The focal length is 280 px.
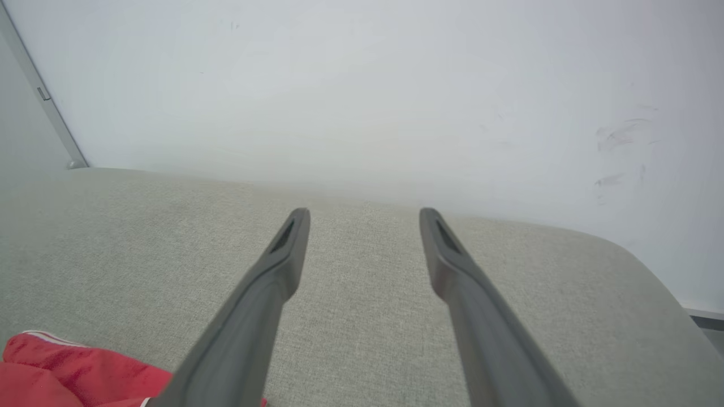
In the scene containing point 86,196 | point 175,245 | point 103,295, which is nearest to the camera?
point 103,295

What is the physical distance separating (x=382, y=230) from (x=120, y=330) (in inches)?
12.02

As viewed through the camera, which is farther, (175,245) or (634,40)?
(634,40)

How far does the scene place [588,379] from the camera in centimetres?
23.3

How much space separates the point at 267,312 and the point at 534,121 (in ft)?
1.870

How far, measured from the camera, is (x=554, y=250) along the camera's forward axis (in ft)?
1.238

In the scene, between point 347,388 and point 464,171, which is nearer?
point 347,388

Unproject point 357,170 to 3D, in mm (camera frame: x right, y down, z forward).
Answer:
(-6, -70, 629)

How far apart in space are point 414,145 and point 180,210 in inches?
17.08

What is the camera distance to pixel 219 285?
30.1cm

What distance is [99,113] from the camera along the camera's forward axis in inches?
28.82

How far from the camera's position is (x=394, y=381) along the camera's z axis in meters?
0.227

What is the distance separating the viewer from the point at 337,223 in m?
0.405

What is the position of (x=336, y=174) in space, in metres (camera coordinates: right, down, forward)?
(-0.056, -0.063, 0.648)

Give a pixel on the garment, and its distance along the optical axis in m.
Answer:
[73, 373], 0.195 m

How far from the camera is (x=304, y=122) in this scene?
600 mm

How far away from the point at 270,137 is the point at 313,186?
0.150m

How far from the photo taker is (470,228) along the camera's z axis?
0.412 meters
